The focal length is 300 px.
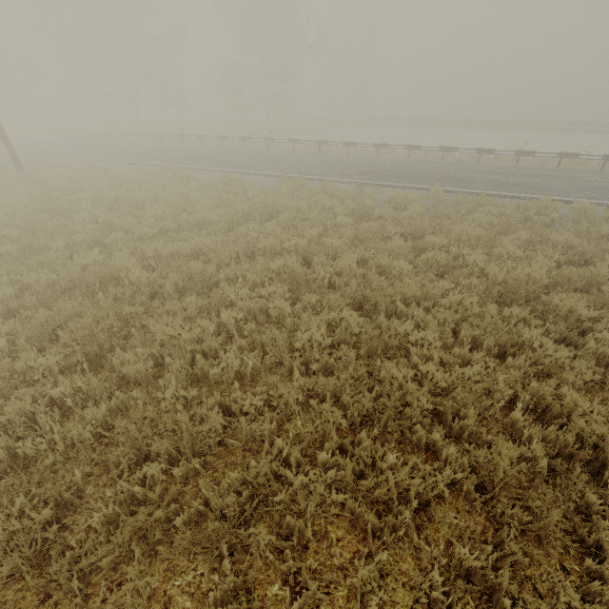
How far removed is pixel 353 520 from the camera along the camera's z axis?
3117 millimetres

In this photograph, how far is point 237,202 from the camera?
10516 millimetres

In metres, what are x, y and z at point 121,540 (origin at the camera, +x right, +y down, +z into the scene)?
(-1.45, 1.86, 2.40)

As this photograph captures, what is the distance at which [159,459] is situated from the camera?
3377mm

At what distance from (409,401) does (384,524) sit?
1.43 meters

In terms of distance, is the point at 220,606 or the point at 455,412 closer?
the point at 220,606

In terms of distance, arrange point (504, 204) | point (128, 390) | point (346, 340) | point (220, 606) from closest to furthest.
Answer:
point (220, 606) → point (128, 390) → point (346, 340) → point (504, 204)

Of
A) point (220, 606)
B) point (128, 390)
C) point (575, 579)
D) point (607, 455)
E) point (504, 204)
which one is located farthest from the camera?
point (504, 204)

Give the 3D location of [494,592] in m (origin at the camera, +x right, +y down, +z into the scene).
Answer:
(1.62, 2.45, 2.59)

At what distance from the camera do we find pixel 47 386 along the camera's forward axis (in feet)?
14.7

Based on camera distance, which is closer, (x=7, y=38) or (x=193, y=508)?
(x=193, y=508)

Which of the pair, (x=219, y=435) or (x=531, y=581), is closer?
(x=531, y=581)

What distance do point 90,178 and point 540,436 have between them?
693 inches

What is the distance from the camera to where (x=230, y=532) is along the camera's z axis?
9.18 feet

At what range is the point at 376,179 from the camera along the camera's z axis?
14.2 metres

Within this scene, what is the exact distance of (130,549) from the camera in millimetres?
2568

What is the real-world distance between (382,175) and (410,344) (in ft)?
40.0

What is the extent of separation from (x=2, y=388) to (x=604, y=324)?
937 centimetres

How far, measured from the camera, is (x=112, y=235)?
815 cm
